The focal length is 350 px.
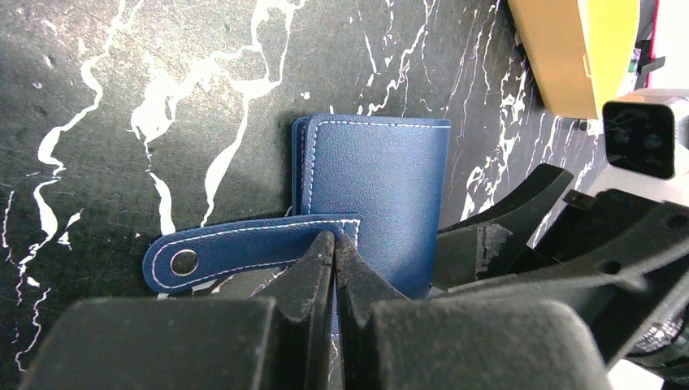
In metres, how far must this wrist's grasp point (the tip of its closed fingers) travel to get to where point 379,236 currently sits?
0.022

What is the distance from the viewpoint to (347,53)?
15.3cm

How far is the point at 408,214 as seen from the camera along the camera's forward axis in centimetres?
16.0

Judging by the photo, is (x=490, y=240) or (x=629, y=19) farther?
(x=629, y=19)

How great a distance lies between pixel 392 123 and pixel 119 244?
0.108m

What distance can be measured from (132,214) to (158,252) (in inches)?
0.58

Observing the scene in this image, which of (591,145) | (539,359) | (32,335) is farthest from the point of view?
(591,145)

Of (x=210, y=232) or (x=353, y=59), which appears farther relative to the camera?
(x=353, y=59)

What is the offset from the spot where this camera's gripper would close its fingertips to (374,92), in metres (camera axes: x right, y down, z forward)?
(0.020, -0.069, 0.020)

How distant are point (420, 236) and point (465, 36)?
0.128 m

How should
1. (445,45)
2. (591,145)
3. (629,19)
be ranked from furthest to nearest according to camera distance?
(591,145), (629,19), (445,45)

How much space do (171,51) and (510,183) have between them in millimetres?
283

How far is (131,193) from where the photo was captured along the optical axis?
0.358ft

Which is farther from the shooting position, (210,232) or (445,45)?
(445,45)

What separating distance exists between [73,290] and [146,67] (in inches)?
2.79

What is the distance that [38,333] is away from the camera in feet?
0.333

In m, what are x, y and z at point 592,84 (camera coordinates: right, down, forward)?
(0.185, -0.082, 0.252)

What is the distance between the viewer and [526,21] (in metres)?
0.226

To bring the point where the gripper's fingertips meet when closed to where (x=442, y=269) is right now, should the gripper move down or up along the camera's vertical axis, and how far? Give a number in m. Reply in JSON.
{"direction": "down", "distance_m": 0.023}

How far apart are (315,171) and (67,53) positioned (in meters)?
0.083

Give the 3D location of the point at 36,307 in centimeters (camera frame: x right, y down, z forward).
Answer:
(-8.7, 3.1, 10.0)

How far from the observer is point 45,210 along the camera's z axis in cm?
9.6

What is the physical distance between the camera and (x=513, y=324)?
3.2cm

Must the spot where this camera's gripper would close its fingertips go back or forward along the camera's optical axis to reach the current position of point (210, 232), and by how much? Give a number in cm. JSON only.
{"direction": "back", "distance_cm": 2.3}

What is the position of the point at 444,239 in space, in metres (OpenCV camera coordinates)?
(0.060, 0.023, 0.197)

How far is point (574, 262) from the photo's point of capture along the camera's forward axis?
0.152 meters

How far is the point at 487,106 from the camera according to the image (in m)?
0.246
